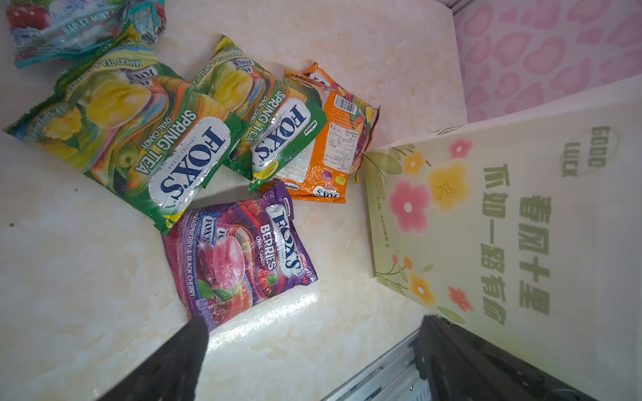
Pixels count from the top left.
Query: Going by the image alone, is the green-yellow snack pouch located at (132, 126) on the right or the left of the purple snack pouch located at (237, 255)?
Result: left
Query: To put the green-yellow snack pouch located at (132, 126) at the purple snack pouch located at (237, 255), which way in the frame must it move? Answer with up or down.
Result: down
